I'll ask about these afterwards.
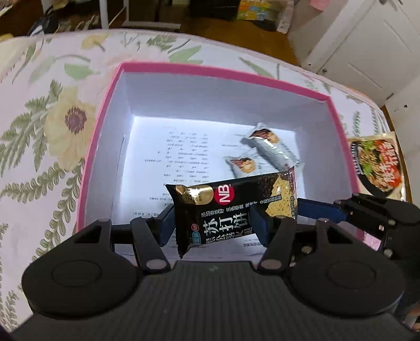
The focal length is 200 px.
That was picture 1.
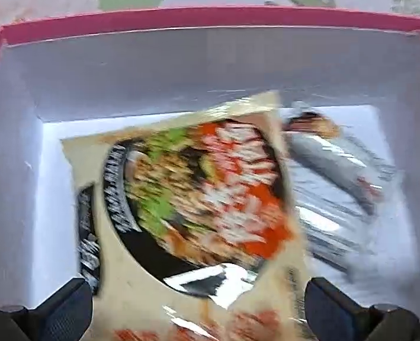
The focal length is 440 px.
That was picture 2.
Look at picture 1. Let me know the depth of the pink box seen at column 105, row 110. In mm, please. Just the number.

169

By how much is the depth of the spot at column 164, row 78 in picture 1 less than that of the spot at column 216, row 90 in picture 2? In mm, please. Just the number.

105

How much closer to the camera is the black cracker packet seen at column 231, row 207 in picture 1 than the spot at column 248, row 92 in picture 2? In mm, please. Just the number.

175

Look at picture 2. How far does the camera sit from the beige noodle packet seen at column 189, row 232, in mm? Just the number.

241

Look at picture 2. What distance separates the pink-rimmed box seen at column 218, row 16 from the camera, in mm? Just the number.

258

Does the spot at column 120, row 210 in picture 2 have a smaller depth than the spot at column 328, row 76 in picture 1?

yes

